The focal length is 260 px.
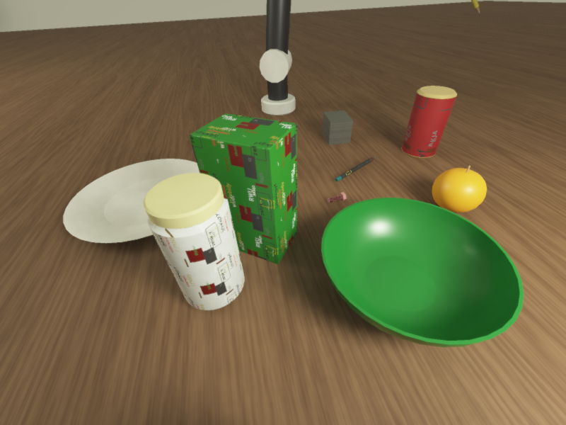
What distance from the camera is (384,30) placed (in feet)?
6.786

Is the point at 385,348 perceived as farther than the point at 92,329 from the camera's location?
No

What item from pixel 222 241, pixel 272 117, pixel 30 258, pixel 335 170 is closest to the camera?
pixel 222 241

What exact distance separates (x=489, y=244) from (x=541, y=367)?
0.118 meters

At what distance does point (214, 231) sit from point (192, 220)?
2.3 cm

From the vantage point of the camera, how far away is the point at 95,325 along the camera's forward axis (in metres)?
0.288

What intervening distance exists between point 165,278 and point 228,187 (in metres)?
0.148

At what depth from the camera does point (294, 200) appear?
33.8cm

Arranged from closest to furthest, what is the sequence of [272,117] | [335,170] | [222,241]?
1. [222,241]
2. [335,170]
3. [272,117]

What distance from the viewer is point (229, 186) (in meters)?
0.289

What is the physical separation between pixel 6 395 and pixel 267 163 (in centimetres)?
31.8

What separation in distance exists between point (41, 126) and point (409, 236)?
99.1cm

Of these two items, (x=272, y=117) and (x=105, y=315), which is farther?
(x=272, y=117)

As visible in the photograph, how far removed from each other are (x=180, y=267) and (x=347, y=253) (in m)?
0.196

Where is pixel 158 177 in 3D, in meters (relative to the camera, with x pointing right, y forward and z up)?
(-0.240, 0.508, 0.068)

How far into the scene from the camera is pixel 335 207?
0.426 meters

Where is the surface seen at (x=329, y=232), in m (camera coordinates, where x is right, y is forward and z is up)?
(0.055, 0.314, -0.024)

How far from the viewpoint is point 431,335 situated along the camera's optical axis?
247mm

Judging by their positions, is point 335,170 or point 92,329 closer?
point 92,329

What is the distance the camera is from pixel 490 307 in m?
0.255

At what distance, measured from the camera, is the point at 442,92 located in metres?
0.467

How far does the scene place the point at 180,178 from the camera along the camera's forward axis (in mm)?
248

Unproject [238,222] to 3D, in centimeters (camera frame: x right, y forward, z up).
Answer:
(-5.4, 32.3, -1.3)
